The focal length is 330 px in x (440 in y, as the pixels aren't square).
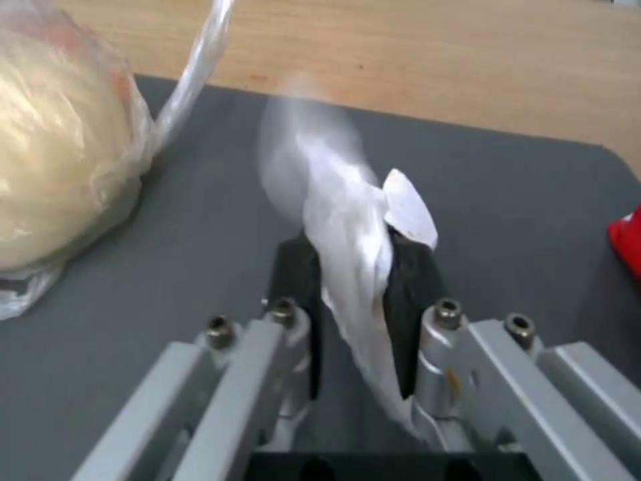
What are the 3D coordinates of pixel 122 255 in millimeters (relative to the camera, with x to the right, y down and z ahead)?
(-90, 5, 144)

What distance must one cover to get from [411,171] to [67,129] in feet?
0.549

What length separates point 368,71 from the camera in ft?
0.850

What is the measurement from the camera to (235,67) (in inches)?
9.52

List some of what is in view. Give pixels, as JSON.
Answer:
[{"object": "tissue", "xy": [340, 201]}]

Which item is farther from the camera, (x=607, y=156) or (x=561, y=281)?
(x=607, y=156)

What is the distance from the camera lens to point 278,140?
0.652 feet

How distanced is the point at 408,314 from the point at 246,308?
0.234ft

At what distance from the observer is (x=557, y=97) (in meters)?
0.271

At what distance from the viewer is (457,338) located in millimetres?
82

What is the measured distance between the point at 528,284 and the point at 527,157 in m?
0.090

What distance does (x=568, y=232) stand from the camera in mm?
182

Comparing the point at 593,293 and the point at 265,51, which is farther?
the point at 265,51

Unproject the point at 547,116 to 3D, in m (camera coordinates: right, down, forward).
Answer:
(0.175, -0.072, 0.251)

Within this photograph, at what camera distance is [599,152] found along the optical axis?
23.0 centimetres

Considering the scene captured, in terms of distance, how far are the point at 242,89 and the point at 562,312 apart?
21.1 centimetres

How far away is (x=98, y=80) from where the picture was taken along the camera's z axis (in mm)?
139

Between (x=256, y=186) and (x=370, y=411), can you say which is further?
(x=256, y=186)
